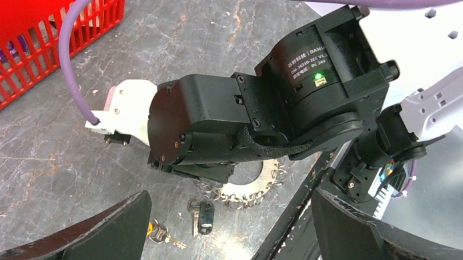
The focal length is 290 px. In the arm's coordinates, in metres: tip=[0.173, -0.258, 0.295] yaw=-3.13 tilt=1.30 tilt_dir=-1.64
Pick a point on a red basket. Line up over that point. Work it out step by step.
Red basket: pixel (3, 31)
Where the gripper would land: (179, 252)
Gap right in the image ≈ -0.217 m
Gap up in the image ≈ 0.211 m
Image right, in the arm's axes = (cos(yaw), sin(yaw)) = (cos(-3.13), sin(-3.13)) = (-1.000, -0.012)
Image up, in the arm's axes = (-sin(yaw), cos(yaw)) = (0.012, -1.000)
Move = gap right · image right + gap up · image up = -0.217 · (-1.000, -0.012) + 0.211 · (0.012, -1.000) = (0.220, -0.208) m
New position = tip + move = (0.173, -0.258) + (0.220, -0.208) = (0.393, -0.466) m
Distance to move = √(0.220² + (-0.208)²) = 0.303 m
Already lined up (within 0.02 m)? 0.303 ≥ 0.02, so no
